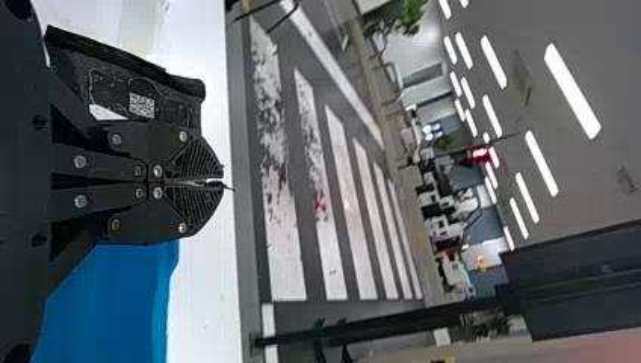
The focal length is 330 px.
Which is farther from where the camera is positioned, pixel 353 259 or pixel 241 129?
pixel 353 259

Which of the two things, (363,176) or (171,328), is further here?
(363,176)

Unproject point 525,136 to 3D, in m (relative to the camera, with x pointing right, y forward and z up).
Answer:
(3.744, 6.118, 0.811)

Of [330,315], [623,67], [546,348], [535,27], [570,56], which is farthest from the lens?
[535,27]

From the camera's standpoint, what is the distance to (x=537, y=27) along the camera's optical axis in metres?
4.16

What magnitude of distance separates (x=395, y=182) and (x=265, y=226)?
4992mm

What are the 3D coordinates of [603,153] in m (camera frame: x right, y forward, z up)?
(3.048, 3.566, 0.291)

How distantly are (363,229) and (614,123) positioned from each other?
269.1cm

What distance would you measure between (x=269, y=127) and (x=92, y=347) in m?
2.21

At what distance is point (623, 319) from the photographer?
112.3 cm

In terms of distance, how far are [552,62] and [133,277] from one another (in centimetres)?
497.6

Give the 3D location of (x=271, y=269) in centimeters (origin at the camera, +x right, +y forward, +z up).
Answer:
(-31.0, 187.1, -51.3)

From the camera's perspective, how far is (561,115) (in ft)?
14.11

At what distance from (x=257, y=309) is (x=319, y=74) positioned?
309.1 cm

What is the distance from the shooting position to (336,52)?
5.41 metres

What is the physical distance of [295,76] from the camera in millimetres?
3256

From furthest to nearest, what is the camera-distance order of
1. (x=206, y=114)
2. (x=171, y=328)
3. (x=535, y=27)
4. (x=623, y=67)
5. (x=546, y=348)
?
(x=535, y=27) → (x=623, y=67) → (x=546, y=348) → (x=206, y=114) → (x=171, y=328)

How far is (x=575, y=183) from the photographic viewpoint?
15.140ft

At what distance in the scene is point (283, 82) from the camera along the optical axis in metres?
2.90

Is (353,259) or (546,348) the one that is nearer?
(546,348)

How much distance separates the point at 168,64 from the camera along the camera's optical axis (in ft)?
1.60

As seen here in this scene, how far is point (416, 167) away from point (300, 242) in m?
4.95

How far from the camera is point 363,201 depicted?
408.3 centimetres
